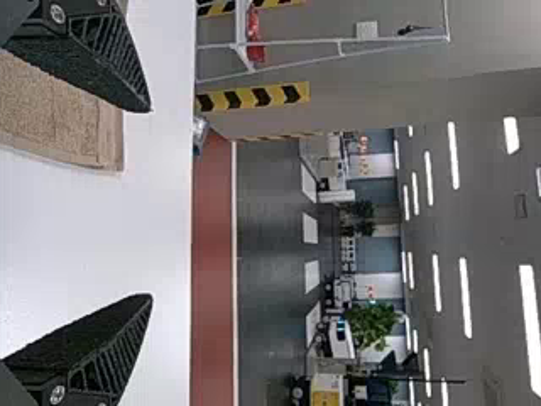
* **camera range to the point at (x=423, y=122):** 2.69 m
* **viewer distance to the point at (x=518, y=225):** 3.67 m
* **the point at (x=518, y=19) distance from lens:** 1.93 m
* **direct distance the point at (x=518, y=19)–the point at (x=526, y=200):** 2.17 m
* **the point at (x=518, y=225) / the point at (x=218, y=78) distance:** 3.38 m
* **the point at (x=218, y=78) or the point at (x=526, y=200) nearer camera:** the point at (x=218, y=78)
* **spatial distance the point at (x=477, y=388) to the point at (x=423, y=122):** 4.80 m
